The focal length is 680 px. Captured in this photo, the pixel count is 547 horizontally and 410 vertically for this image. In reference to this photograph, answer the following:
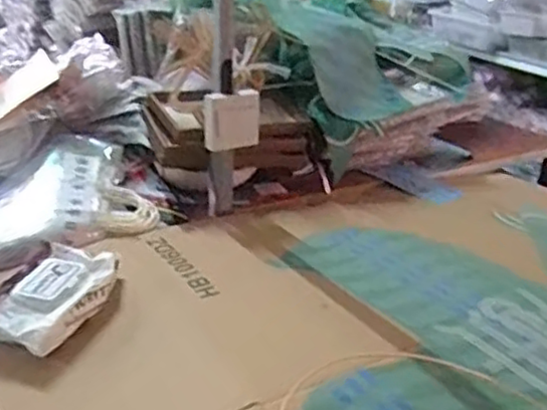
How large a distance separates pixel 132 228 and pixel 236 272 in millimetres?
211

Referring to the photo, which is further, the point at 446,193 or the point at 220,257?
the point at 446,193

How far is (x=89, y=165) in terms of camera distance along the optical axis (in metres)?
1.206

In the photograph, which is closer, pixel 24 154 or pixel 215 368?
pixel 215 368

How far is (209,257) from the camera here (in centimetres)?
106.2

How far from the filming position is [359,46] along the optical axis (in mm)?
1593

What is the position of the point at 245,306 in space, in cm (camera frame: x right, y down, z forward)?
(-3.7, 13.7, 91.5)

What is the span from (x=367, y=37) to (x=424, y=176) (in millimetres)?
379

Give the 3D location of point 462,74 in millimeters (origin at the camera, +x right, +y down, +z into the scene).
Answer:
(531, -367, 1913)

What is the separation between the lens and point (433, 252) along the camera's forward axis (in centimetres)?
110.3

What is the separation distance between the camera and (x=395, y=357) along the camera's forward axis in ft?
2.551

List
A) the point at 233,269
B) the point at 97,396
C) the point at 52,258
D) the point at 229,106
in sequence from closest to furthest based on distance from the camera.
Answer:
the point at 97,396, the point at 52,258, the point at 233,269, the point at 229,106

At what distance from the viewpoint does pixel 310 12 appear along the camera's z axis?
1.571m

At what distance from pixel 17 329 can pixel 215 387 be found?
257 mm

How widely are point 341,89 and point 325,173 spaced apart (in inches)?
12.75

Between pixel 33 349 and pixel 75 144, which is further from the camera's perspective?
pixel 75 144

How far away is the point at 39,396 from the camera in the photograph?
0.761 metres

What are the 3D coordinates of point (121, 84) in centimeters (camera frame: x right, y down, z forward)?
(-32.2, -25.4, 145.1)

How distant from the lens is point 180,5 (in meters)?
1.366

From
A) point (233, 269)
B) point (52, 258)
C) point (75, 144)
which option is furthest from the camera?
point (75, 144)

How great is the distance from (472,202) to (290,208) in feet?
1.162

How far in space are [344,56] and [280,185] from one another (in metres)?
0.416

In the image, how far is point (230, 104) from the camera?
113.9 cm
